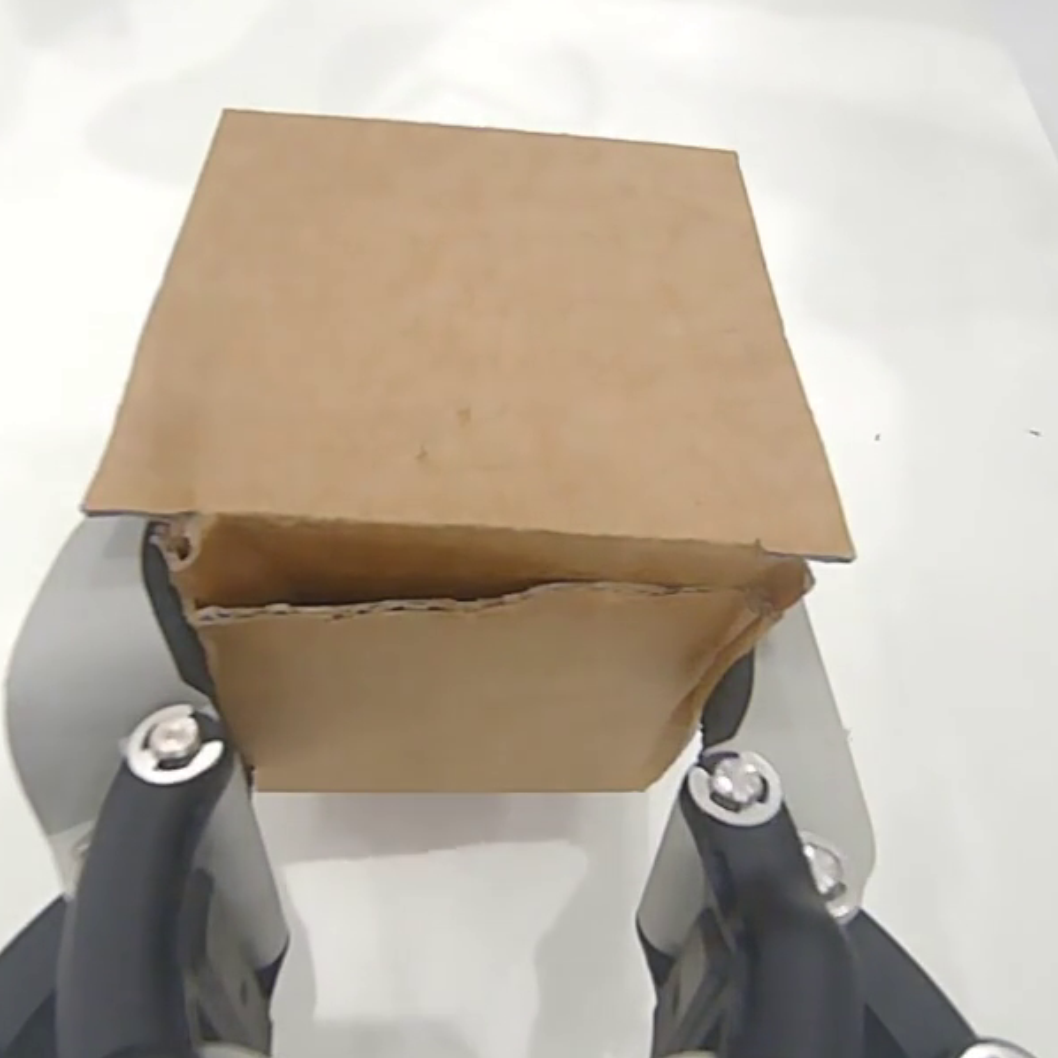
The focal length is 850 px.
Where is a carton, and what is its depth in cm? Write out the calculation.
Location: (457, 374)
Endpoints: (109, 440), (838, 493)
Span in the image = sqrt((838 - 109)^2 + (493 - 440)^2) = 731 px
Real span ≈ 8.1 cm
Distance from the camera = focal length * real span / span in the image = 850 * 8.1 / 731 = 9.4 cm
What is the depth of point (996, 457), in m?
0.244
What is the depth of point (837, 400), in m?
0.249
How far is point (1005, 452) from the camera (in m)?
0.246
